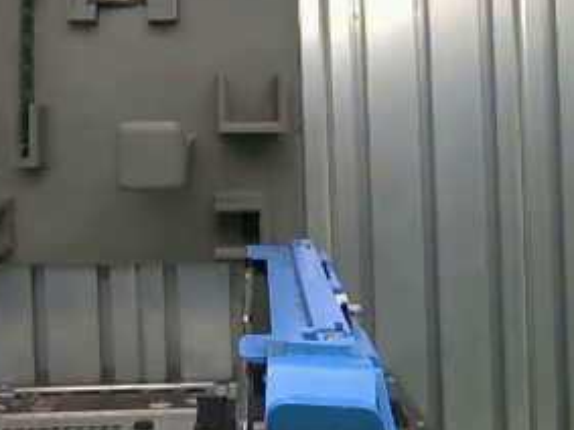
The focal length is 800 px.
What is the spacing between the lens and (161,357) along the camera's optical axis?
19.49 inches

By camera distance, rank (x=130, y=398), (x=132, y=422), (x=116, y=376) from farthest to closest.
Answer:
(x=116, y=376) > (x=130, y=398) > (x=132, y=422)

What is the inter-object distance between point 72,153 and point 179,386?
151mm

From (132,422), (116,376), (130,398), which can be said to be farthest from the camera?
(116,376)

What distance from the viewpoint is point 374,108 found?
49.0 centimetres

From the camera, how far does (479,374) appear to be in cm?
51.2

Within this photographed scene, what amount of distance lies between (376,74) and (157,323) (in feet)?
0.66

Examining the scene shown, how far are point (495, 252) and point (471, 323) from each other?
0.05 metres

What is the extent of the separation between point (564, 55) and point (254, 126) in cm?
20.5

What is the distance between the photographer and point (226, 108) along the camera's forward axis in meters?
0.45

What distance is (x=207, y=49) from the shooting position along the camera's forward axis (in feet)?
1.54

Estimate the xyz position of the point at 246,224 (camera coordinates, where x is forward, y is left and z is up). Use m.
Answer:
(0.459, 0.023, -0.004)

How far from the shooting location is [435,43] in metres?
0.49

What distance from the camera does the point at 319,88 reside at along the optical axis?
0.49 m

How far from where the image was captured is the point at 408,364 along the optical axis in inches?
20.02

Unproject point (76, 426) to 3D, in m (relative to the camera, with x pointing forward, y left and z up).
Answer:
(0.422, 0.109, -0.108)

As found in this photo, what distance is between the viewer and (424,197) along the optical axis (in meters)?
0.50

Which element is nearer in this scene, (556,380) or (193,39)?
(193,39)

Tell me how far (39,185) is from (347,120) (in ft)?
0.62

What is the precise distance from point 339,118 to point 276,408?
0.38 metres

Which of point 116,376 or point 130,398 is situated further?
point 116,376

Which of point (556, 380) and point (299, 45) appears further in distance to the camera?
point (556, 380)

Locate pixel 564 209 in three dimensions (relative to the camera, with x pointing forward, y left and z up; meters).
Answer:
(0.505, -0.172, 0.004)
